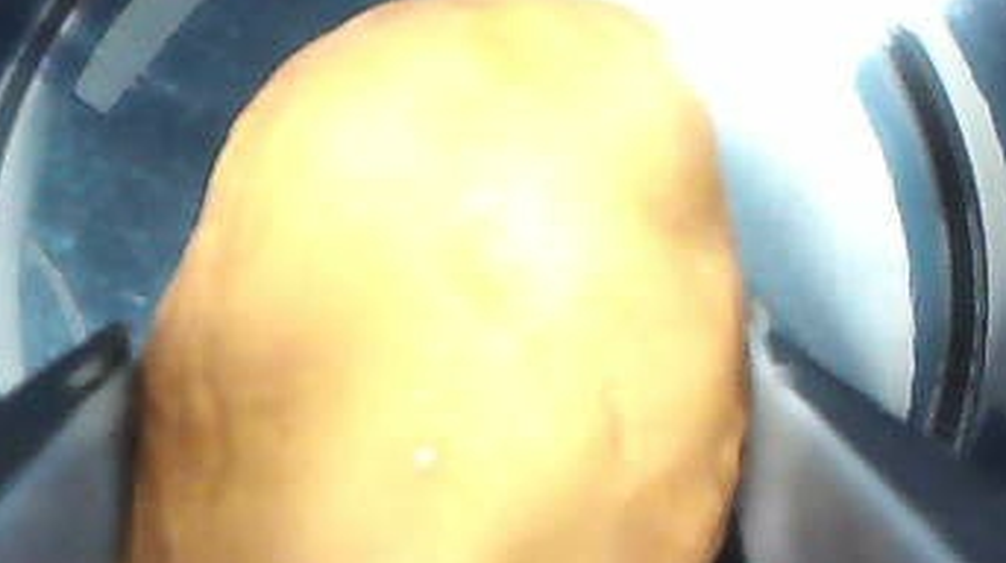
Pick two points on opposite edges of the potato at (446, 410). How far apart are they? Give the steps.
Physical span ~ 5.6 cm
Edge pixels: (143, 368), (741, 452)
Span in pixels = sqrt((741 - 143)**2 + (452 - 368)**2) = 604 px
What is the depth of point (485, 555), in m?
0.103
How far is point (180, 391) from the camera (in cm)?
11.8
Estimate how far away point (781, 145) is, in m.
0.179
